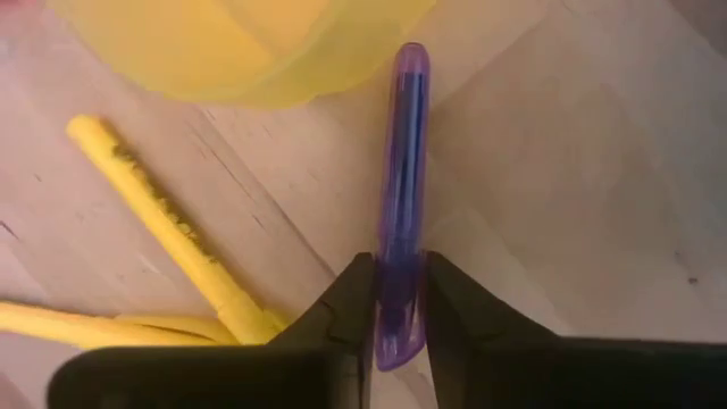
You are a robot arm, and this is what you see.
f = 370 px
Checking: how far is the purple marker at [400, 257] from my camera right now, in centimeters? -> 10.0
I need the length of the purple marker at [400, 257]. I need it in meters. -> 0.088
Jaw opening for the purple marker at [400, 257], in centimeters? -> 1.1
